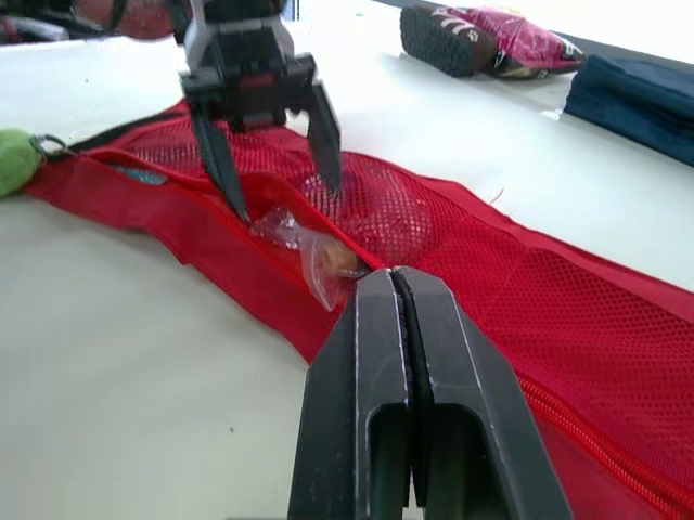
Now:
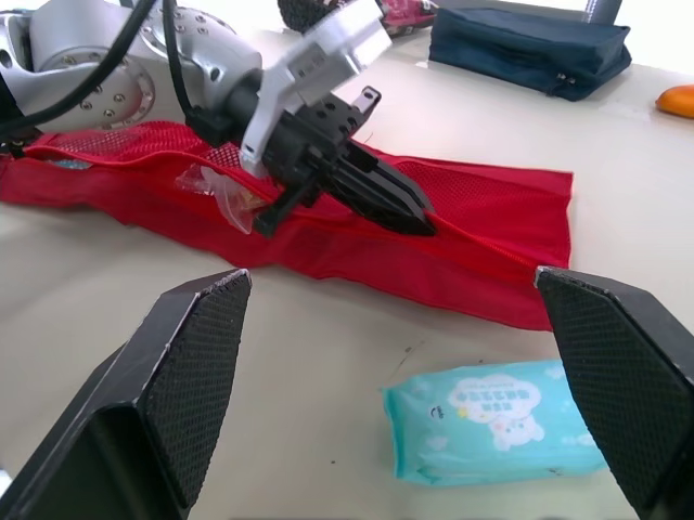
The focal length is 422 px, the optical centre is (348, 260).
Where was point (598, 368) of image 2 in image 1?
on the gripper
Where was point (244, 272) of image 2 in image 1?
on the gripper
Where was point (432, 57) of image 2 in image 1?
[567, 110]
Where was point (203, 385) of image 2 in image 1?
on the gripper
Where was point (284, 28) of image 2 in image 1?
[401, 53]
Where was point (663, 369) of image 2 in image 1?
on the gripper
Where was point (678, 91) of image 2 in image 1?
out of view
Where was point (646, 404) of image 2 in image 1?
on the gripper
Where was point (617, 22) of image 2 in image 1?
out of view
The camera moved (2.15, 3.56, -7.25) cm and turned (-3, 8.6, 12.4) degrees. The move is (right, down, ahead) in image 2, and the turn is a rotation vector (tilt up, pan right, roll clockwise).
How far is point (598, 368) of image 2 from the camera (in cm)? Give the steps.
In image 1: it moves with the camera, so can't triangulate
Depth ≈ 7.6 cm
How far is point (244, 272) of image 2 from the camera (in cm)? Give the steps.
In image 1: it moves with the camera, so can't triangulate
Depth ≈ 10.0 cm
